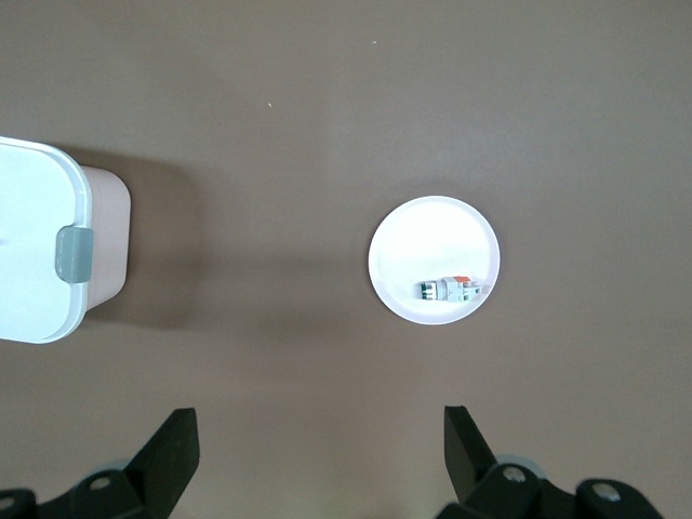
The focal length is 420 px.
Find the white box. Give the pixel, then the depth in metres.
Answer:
[34, 249], 0.478 metres

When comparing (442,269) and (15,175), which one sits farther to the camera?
(442,269)

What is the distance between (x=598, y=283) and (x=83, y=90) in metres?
0.798

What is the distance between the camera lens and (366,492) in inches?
26.41

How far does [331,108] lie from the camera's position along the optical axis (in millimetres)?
587

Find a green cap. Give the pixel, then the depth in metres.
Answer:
[448,289], 0.579 metres

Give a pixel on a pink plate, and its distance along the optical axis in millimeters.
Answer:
[433, 238], 602 millimeters

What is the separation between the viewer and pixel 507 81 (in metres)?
0.568

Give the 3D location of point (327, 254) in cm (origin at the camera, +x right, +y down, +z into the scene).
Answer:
(-3.1, -1.0, 61.8)

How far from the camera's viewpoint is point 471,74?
569 mm

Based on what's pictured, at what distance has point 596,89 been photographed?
562mm

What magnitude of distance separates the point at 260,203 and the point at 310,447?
0.390m

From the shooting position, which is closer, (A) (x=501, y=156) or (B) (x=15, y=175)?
(B) (x=15, y=175)

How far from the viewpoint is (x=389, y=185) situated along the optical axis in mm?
598

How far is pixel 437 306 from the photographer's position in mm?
610

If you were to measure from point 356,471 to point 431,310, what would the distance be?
11.50 inches

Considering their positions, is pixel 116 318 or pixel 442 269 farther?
pixel 116 318

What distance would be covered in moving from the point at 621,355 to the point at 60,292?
0.758m

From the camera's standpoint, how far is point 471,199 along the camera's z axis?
1.949ft

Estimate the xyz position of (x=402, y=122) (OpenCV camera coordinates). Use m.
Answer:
(0.076, -0.194, 0.584)
